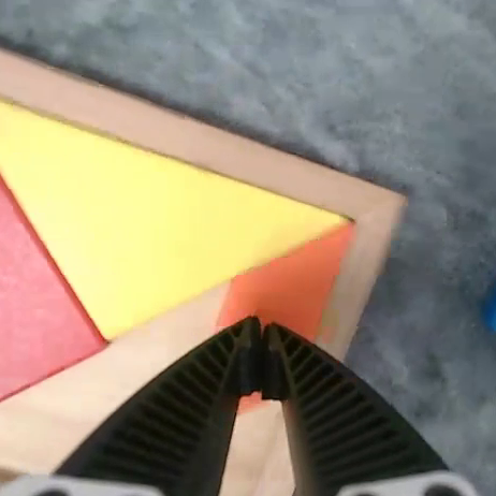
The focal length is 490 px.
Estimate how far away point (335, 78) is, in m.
0.131
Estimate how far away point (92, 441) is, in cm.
8.4
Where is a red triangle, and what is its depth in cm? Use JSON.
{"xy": [16, 324], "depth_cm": 13.4}
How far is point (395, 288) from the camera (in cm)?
14.4
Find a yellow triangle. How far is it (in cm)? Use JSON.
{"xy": [143, 230], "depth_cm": 13.0}
